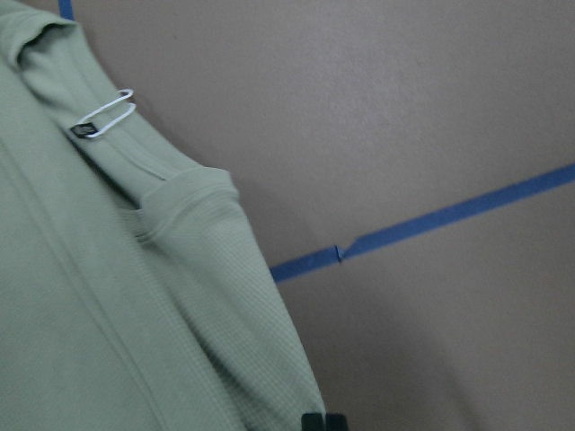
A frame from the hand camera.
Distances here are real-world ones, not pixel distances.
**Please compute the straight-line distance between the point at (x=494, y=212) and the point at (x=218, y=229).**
15.4 cm

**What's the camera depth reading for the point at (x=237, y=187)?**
25.4 cm

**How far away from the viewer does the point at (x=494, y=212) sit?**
23.4 cm

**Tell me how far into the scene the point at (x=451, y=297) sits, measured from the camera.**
22.3 cm

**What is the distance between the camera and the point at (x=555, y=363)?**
20.8 cm

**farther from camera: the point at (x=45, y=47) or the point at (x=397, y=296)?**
the point at (x=45, y=47)

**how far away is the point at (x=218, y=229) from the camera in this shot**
21.7 cm

